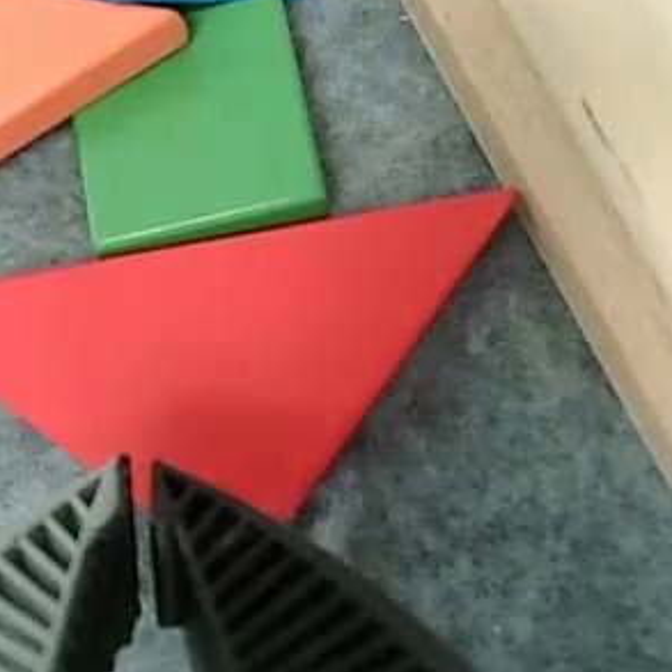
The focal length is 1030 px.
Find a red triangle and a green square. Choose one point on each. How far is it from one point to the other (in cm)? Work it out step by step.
Red triangle: pixel (223, 358), depth ≈ 15.0 cm
Green square: pixel (198, 152), depth ≈ 16.0 cm
Gap in the image plane ≈ 3.2 cm
Depth gap = 16.0 - 15.0 = 1.0 cm
Straight-line distance = √(gap in the image plane² + depth gap²) = √(3.2² + 1.0²) = 3.4 cm
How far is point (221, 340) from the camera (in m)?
0.150
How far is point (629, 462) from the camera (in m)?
0.150
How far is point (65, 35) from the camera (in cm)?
16.1
